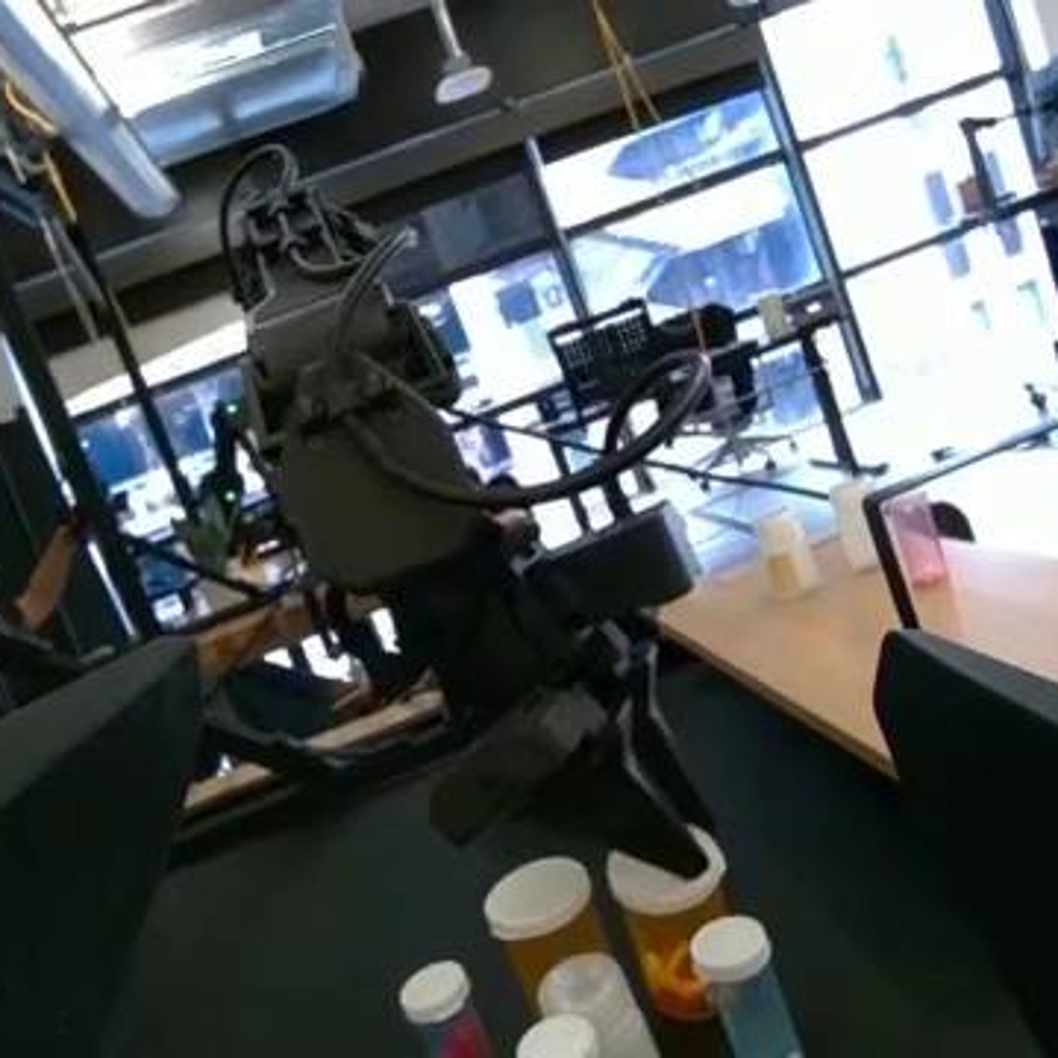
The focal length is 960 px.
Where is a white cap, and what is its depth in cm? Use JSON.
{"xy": [733, 941], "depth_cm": 32.2}
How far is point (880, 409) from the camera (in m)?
3.675
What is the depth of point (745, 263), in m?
3.861
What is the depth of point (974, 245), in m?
3.700
